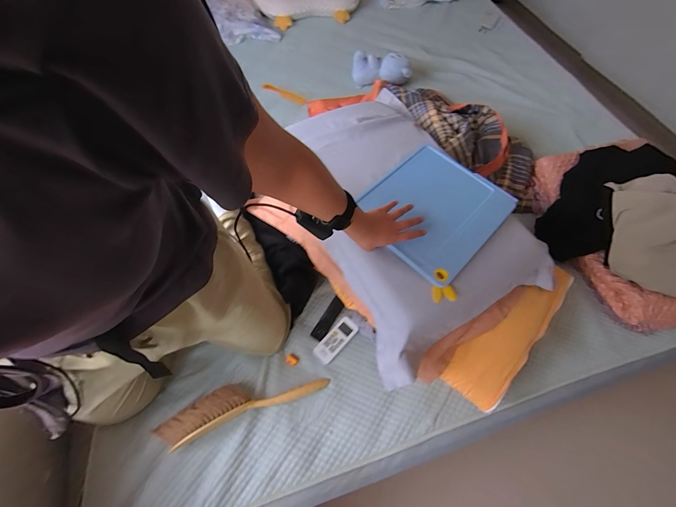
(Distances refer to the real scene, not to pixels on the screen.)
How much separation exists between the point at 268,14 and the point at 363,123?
2.984 ft

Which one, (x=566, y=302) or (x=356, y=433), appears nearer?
(x=356, y=433)

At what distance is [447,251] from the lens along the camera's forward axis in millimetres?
582

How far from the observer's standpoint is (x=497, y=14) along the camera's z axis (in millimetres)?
1333

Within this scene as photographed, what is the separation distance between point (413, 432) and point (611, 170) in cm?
89.4

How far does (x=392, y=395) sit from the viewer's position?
70.1 centimetres

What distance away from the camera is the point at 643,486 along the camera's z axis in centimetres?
80.0

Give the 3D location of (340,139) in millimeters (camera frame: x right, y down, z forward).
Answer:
(6, -298, 756)

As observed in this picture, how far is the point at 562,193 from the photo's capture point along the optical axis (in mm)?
846

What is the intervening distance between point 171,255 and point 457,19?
1666 mm

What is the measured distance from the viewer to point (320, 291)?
2.728 feet

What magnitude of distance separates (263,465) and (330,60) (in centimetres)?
144.0

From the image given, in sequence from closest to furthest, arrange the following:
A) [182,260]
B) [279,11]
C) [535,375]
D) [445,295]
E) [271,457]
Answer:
[182,260], [445,295], [271,457], [535,375], [279,11]

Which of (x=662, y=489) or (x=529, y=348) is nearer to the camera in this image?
(x=529, y=348)

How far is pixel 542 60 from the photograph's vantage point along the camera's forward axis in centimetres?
121.9

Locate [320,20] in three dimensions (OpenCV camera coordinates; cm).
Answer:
(-8.1, -104.1, 129.1)

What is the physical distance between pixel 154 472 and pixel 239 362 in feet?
0.88

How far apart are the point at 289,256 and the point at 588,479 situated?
1.10 m

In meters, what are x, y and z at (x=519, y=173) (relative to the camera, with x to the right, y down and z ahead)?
(0.579, -0.255, 0.922)

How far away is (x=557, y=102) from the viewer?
44.41 inches

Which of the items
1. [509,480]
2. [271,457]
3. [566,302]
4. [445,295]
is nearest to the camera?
[445,295]

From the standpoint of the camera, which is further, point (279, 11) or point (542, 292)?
point (279, 11)

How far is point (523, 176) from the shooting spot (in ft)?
3.04
